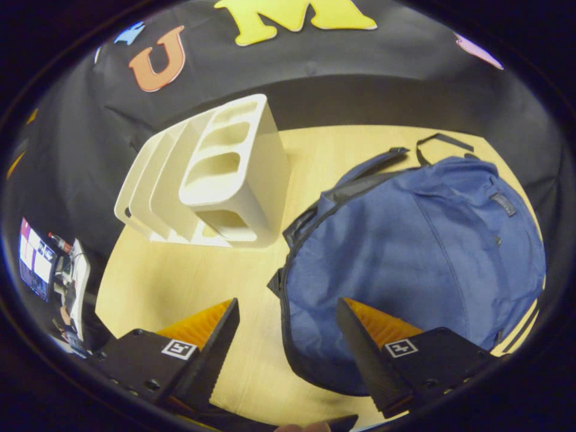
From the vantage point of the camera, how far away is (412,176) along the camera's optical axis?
0.28 metres

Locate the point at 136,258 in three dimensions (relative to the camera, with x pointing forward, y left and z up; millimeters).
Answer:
(448, 450, -129)

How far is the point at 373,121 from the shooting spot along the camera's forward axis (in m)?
0.50

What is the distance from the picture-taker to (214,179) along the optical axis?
288mm

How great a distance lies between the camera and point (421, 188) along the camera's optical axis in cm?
26.7

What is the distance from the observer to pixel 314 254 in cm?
27.5

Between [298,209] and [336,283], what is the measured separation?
0.19 m

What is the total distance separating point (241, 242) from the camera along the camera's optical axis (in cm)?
34.3

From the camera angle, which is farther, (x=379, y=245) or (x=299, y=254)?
(x=299, y=254)

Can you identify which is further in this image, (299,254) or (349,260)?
(299,254)

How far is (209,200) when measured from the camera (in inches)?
9.16

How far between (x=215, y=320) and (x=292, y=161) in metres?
0.46

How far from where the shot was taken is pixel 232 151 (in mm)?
295

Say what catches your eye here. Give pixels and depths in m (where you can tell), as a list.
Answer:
- desk (167, 288): 0.353 m
- white bookshelf (227, 180)
- screen (37, 263)
- blue schoolbag (414, 252): 0.220 m

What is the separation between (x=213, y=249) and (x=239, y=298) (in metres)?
0.13

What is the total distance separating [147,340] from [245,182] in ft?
0.69

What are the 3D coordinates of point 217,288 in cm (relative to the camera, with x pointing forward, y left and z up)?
(32.2, 12.8, -14.7)

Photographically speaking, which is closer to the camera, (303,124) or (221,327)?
(221,327)
